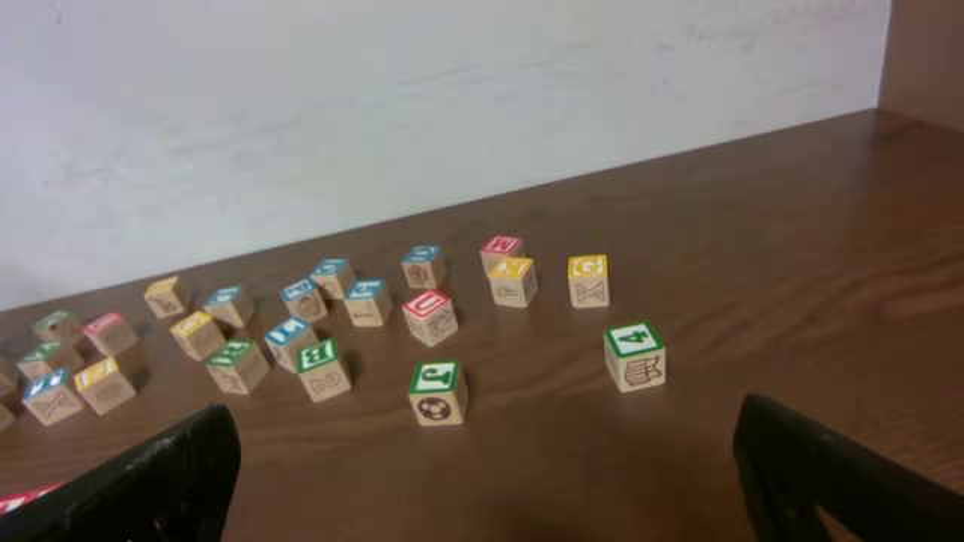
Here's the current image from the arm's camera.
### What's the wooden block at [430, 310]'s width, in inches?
approximately 1.5 in

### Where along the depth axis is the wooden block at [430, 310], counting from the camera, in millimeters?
approximately 383 mm

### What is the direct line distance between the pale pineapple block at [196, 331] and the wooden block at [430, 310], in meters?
approximately 0.219 m

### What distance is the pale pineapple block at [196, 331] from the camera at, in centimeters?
approximately 43.2 cm

